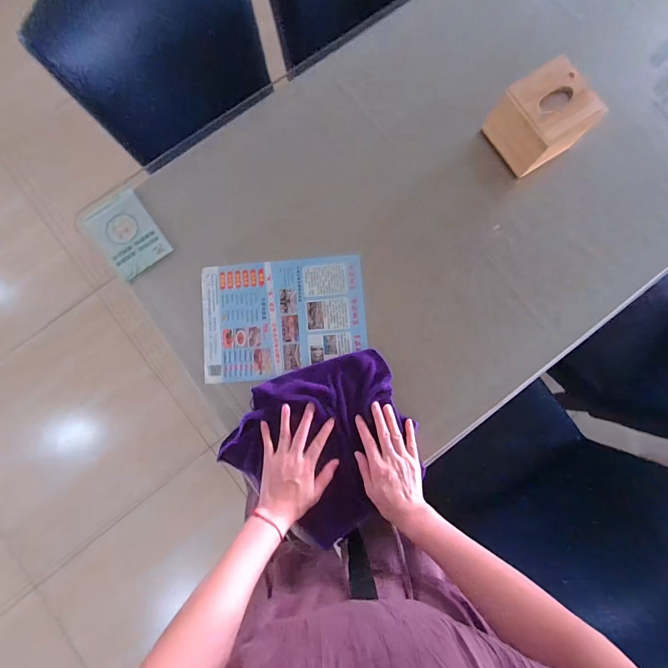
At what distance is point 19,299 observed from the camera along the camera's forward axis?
1584mm

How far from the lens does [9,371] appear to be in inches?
58.54

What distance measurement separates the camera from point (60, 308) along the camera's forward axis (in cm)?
153.3

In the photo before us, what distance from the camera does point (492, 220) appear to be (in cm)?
67.1

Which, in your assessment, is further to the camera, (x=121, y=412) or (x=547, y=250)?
(x=121, y=412)

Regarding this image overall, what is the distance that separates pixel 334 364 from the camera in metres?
0.556

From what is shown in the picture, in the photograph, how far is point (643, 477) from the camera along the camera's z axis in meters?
0.676

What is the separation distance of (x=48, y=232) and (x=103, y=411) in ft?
2.723

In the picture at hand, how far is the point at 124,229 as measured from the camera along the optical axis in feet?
1.956

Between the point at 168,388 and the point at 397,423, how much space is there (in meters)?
1.132

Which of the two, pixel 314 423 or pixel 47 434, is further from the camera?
pixel 47 434

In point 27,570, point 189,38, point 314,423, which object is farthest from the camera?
point 27,570

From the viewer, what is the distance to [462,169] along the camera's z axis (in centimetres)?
70.1

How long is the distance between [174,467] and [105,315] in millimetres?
734

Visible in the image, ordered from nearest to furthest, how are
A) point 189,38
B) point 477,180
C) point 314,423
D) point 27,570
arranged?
point 314,423, point 477,180, point 189,38, point 27,570

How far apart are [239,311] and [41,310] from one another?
61.34 inches

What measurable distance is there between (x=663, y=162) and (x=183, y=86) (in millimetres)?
1055

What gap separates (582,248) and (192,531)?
1.532m

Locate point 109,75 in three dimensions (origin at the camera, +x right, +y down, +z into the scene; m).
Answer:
(-0.488, -0.562, 0.723)

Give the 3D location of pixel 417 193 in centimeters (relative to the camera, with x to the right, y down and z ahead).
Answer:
(19.2, -32.5, 76.9)

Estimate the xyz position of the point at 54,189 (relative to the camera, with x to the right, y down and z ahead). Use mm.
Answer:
(-1205, -621, 1432)

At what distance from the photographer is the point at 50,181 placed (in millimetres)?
1414

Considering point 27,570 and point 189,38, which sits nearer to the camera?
point 189,38
